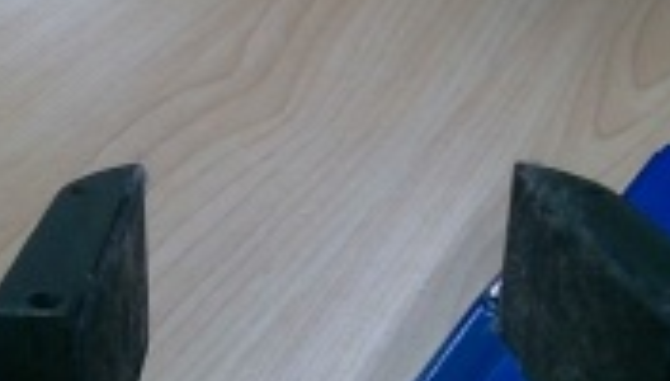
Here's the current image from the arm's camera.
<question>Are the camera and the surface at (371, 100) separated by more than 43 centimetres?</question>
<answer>no</answer>
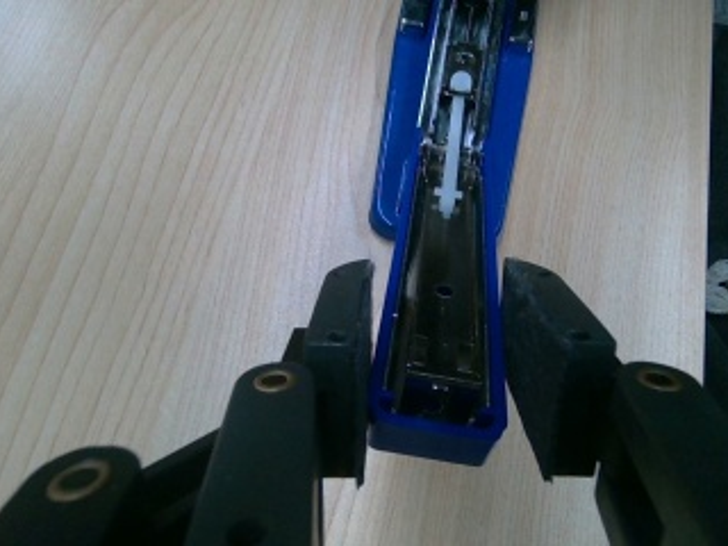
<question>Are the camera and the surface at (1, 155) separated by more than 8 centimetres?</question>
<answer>yes</answer>
